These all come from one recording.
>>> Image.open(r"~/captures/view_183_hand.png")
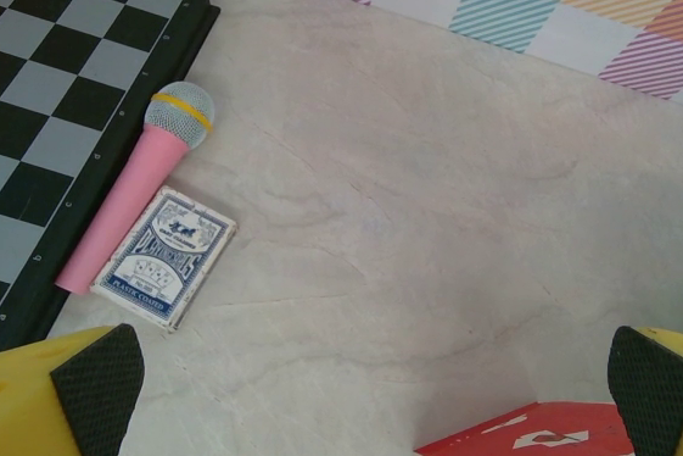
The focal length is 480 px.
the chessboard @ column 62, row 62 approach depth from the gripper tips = 31.0 centimeters
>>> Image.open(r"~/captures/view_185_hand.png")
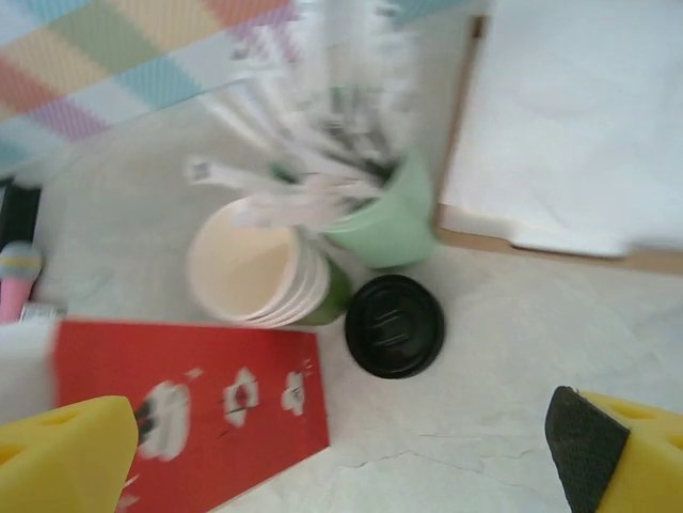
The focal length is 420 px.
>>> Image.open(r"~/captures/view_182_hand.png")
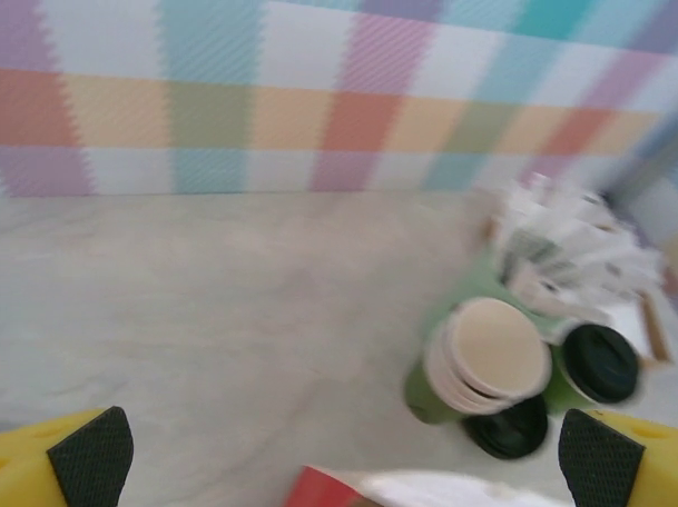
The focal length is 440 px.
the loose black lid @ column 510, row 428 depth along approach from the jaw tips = 28.3 centimeters
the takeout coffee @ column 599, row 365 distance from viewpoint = 42.8 centimeters
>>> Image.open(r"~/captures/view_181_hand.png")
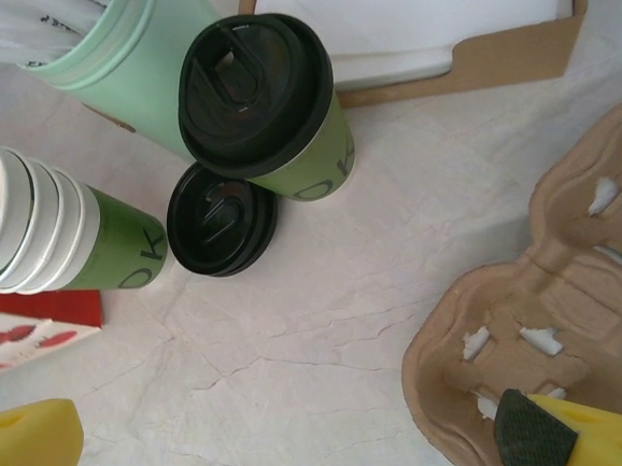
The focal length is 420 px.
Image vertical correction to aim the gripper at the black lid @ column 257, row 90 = up
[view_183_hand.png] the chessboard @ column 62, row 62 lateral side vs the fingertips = left
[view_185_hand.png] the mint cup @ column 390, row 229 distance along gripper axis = 21.6 centimeters
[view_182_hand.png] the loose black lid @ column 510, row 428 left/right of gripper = right
